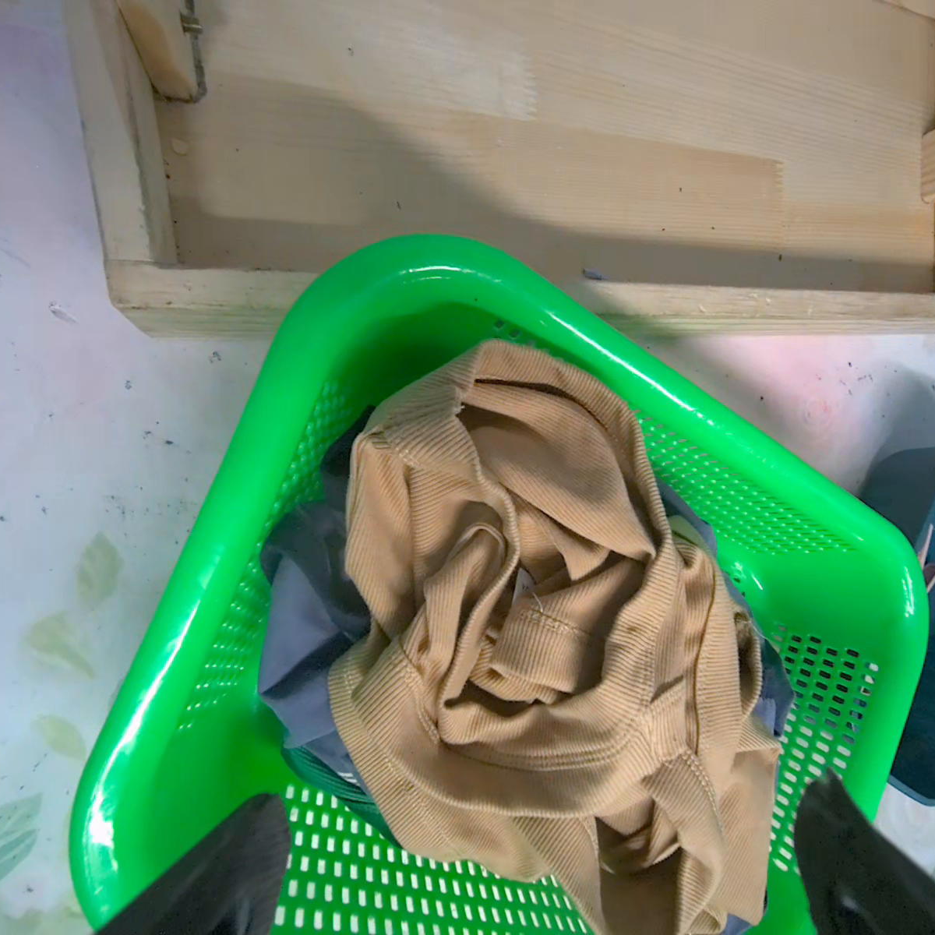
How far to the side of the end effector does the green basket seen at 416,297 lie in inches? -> The lateral offset of the green basket seen at 416,297 from the gripper fingertips is 1.7 inches to the left.
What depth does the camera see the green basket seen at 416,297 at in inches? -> The depth of the green basket seen at 416,297 is 7.3 inches.
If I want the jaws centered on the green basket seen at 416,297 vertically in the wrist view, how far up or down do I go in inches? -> In the eye-in-hand camera, the up/down gap between the gripper's aim and the green basket seen at 416,297 is 2.5 inches up.
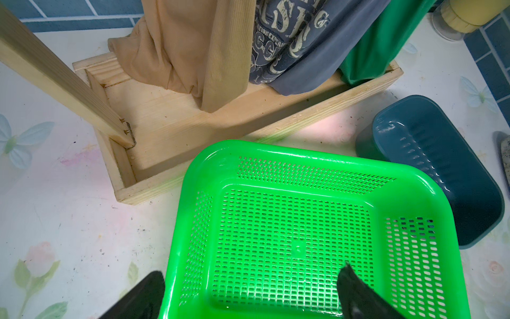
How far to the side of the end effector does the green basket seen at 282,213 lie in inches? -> The lateral offset of the green basket seen at 282,213 from the gripper fingertips is 2.3 inches to the right.
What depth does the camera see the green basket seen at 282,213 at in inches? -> The depth of the green basket seen at 282,213 is 12.4 inches.
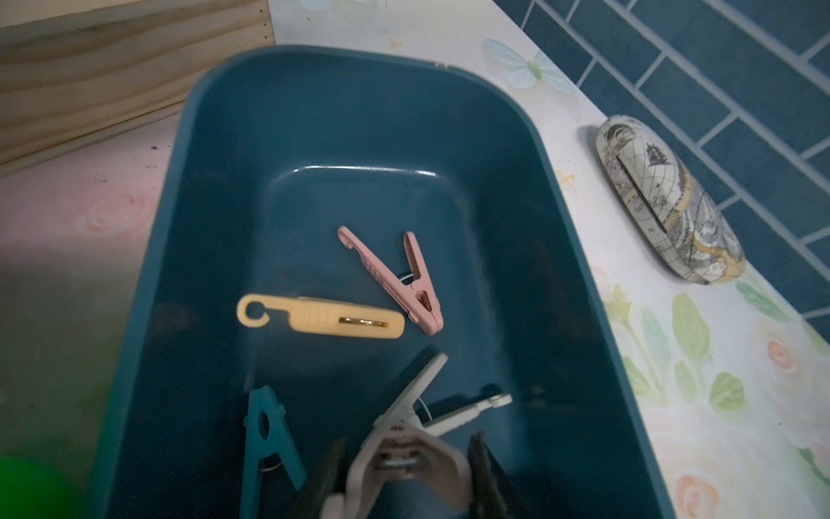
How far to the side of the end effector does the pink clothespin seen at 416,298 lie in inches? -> The lateral offset of the pink clothespin seen at 416,298 from the gripper fingertips is 0.2 inches to the right.
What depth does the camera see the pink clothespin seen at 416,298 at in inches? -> The depth of the pink clothespin seen at 416,298 is 6.3 inches.
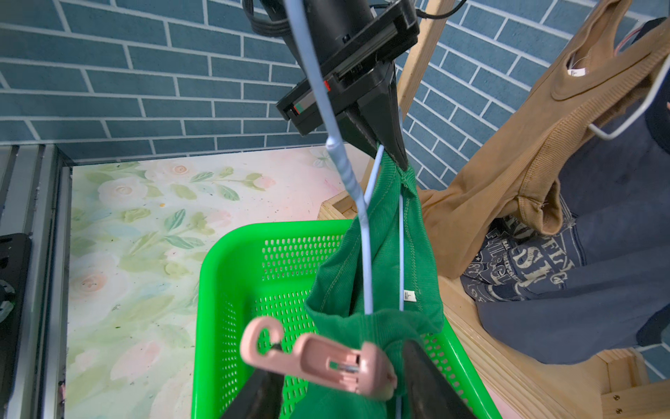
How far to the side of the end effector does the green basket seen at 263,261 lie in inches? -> The lateral offset of the green basket seen at 263,261 from the gripper fingertips is 4.1 inches to the left.
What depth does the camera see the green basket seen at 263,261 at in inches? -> The depth of the green basket seen at 263,261 is 12.6 inches.
